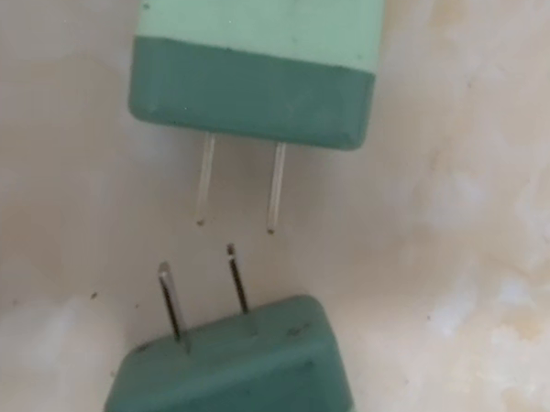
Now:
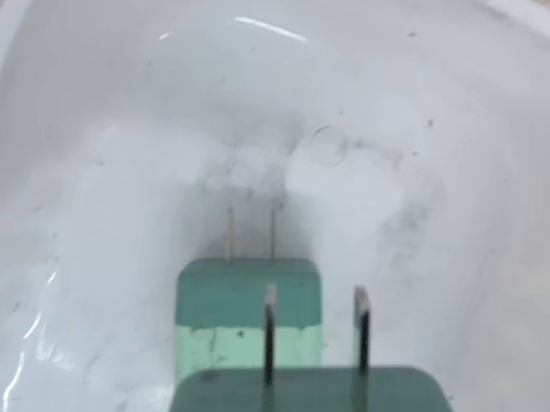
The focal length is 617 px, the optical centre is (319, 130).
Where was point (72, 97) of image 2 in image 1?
out of view
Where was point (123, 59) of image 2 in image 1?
out of view
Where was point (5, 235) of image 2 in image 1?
out of view
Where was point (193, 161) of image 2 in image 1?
out of view
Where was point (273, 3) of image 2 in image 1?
out of view
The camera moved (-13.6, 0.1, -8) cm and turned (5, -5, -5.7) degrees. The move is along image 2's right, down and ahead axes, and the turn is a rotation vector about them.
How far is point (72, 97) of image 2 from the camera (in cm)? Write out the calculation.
Same point in image 1: out of view, so can't triangulate
Depth ≈ 19.7 cm
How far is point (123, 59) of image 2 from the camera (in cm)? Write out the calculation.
Same point in image 1: out of view, so can't triangulate
Depth ≈ 19.7 cm
